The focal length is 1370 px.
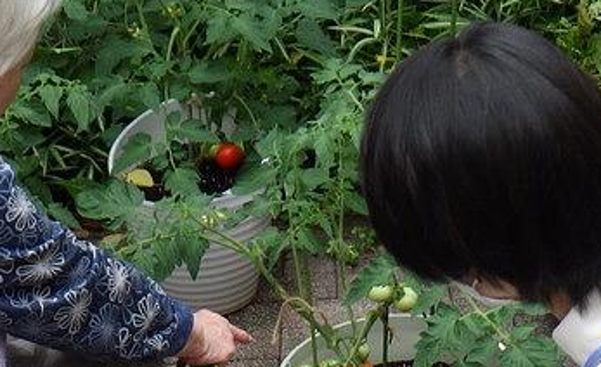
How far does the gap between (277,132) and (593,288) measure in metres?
1.15

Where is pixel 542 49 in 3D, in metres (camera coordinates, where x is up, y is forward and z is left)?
(0.15, 1.55, -0.26)

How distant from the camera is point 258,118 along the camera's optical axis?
3.37 metres

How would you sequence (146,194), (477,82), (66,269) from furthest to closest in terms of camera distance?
(146,194) > (66,269) > (477,82)

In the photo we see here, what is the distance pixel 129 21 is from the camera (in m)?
3.63

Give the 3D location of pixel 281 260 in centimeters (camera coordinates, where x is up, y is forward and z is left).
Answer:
(-20, 359, 5)

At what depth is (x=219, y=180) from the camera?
3267mm

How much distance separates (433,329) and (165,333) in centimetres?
47

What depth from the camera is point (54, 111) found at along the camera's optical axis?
3.07 metres

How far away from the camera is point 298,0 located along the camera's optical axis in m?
3.45

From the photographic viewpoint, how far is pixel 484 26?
158 centimetres

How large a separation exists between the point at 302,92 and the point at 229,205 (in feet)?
2.47

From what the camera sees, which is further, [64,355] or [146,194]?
[146,194]

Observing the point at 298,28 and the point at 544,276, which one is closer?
the point at 544,276

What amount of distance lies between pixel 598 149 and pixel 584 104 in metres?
0.05

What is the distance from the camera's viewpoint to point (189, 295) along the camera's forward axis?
322 cm

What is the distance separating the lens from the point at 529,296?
161cm

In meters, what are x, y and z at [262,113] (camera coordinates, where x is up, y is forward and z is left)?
(0.17, 3.37, 0.09)

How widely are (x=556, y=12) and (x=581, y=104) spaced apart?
2532mm

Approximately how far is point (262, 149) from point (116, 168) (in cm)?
51

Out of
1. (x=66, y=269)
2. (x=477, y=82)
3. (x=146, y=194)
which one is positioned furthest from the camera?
(x=146, y=194)

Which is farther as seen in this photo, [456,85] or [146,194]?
[146,194]

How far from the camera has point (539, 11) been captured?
3.95m
